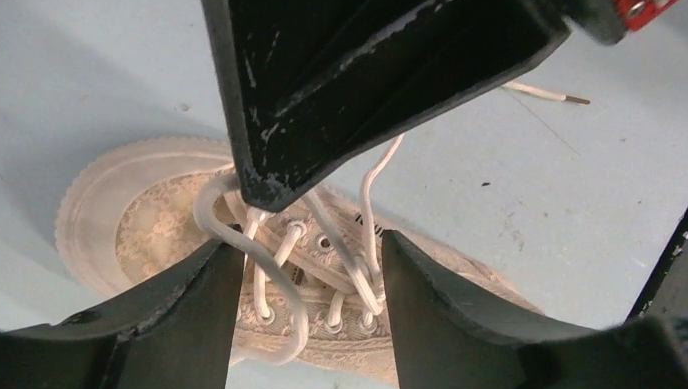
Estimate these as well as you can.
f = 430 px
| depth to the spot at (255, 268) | 7.6in |
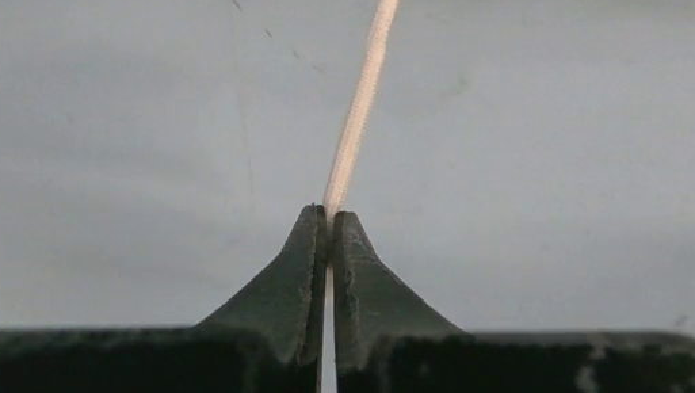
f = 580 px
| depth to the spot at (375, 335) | 2.9in |
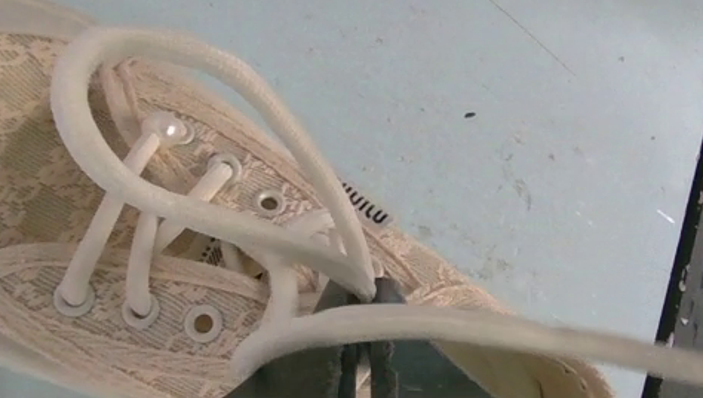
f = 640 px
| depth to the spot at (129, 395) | 6.3in |
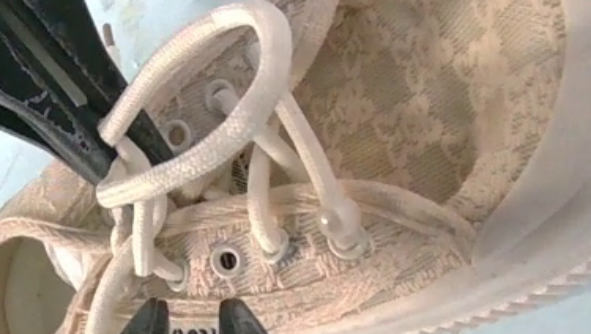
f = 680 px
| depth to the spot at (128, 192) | 5.3in |
